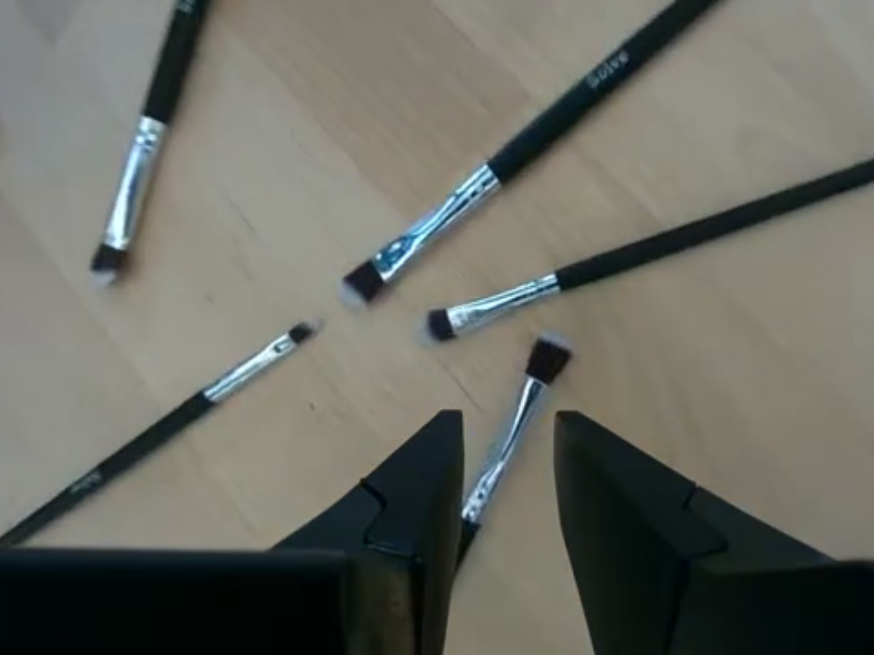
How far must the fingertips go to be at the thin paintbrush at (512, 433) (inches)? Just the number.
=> 1.9
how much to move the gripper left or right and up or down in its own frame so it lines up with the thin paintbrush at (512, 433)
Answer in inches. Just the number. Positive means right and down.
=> 0.2, 0.9
